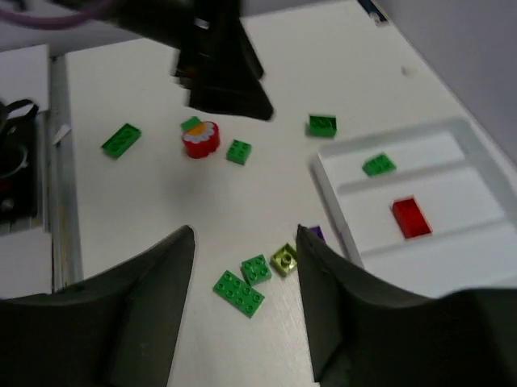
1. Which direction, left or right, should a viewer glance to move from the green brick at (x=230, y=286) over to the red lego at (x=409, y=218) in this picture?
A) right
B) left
A)
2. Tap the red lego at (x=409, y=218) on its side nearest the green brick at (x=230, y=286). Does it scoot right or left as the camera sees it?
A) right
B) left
A)
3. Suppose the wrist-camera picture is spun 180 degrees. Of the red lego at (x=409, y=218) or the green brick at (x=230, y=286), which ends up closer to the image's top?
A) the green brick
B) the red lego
A)
